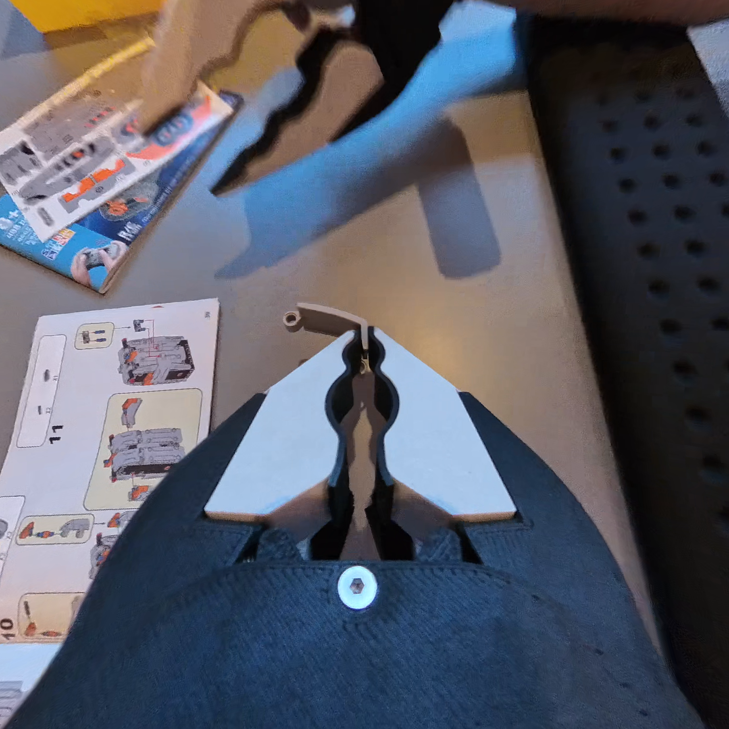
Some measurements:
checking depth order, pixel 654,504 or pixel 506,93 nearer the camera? Between pixel 654,504 and pixel 506,93, the one closer to the camera is pixel 654,504.
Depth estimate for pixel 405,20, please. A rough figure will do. From the look of it, pixel 405,20 is 0.14 meters from the camera.
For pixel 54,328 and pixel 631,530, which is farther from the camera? Of pixel 54,328 and pixel 631,530, the camera is farther from pixel 54,328.
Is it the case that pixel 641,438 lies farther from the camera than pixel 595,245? no
